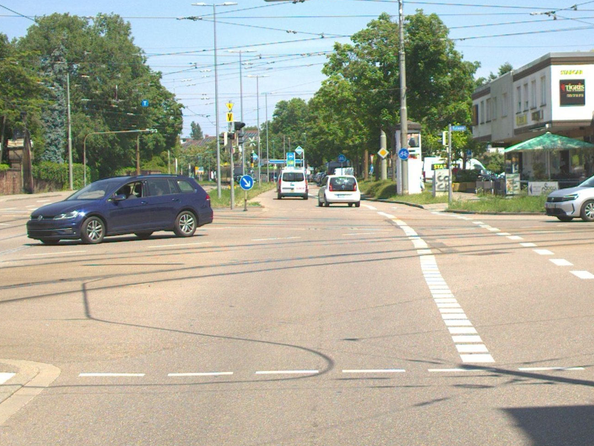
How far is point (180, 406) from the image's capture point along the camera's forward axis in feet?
34.3

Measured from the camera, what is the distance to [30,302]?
18.6 m

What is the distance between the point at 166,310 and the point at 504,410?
7.65 metres

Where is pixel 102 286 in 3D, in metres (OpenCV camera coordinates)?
(-2.57, 0.83, 20.92)

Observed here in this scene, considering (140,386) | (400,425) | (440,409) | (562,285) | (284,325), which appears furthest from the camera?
(562,285)

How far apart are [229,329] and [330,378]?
376cm

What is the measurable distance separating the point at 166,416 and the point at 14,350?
4.10 meters

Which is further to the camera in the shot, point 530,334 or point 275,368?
point 530,334

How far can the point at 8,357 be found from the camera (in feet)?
43.1

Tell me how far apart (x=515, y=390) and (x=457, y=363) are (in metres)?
1.55

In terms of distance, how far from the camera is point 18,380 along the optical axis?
11.6 metres

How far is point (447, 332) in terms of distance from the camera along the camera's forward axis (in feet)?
48.1

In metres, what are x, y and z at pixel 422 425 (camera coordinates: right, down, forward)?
(0.76, 1.22, 9.55)

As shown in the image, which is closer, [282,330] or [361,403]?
[361,403]

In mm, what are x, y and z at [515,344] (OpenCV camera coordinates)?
(1899, 1046, 13646)

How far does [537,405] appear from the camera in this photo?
1020 cm

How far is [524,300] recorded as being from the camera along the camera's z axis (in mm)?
18169

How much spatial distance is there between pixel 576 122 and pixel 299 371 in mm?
65833

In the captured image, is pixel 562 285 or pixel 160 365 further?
pixel 562 285

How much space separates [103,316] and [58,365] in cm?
413

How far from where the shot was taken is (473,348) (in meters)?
13.4

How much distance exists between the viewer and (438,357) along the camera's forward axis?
511 inches

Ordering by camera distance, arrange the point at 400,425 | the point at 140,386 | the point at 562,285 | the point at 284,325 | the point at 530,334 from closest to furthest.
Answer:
1. the point at 400,425
2. the point at 140,386
3. the point at 530,334
4. the point at 284,325
5. the point at 562,285
